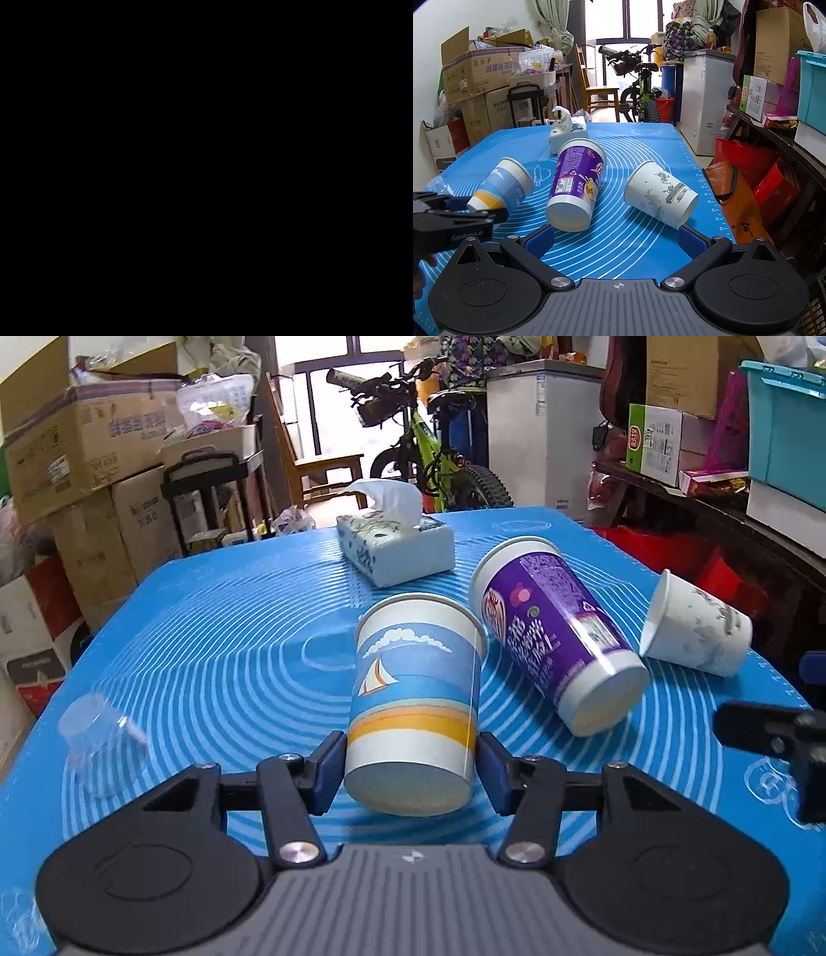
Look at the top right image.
Operator: Please tell me the depth of the white printed cup at column 658, row 194 as seen from the camera. Reply in plain English.
Robot: Somewhere near 21.7 cm.
Operator: How far from the camera would you say the purple cup at column 576, row 186 is? Reply in plain English.
Robot: 21.8 cm from the camera.
Operator: Depth reading at the spot at column 475, row 241? Reply in plain English.
Robot: About 7.0 cm.
Operator: Which has the lower depth value, the spot at column 772, row 92 or the spot at column 720, row 90? Reply in plain English.
Robot: I'd say the spot at column 772, row 92.
Operator: Distance of the spot at column 703, row 197 from the lens? Reply in plain English.
Robot: It's about 28.4 cm away.
